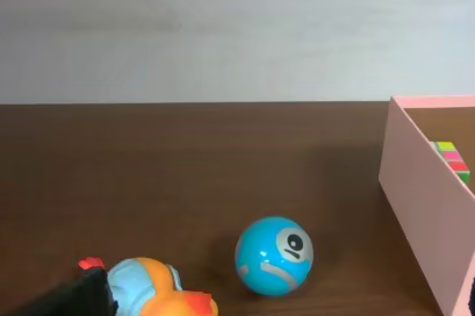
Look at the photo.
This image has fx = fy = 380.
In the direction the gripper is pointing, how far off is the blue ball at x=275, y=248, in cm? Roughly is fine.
approximately 13 cm
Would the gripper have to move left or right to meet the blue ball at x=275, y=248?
left
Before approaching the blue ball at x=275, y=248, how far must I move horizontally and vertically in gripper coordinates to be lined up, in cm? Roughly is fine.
left by 1 cm, down by 10 cm
